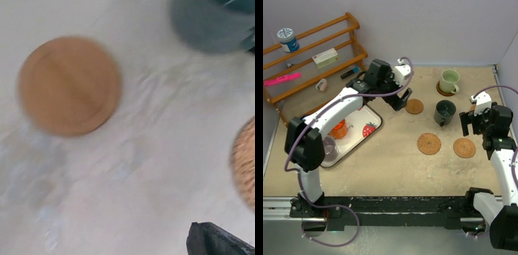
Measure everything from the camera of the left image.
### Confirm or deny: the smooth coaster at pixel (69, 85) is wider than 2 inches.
Yes

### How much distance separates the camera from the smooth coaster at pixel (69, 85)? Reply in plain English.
Depth: 12.9 inches.

